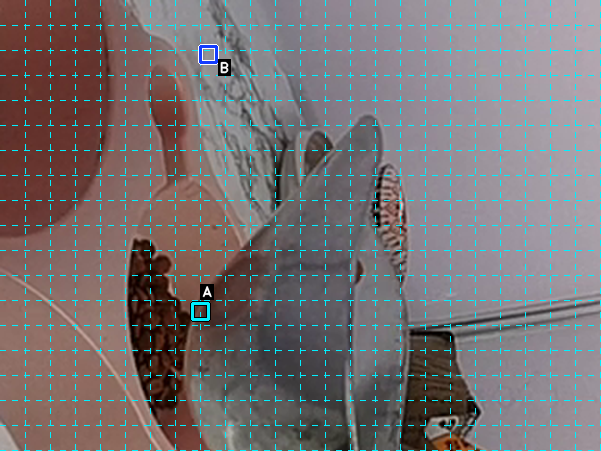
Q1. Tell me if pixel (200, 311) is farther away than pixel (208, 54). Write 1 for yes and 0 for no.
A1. 0

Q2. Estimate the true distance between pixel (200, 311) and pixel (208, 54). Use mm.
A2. The 3D distance between pixel (200, 311) and pixel (208, 54) comes to 358 mm.

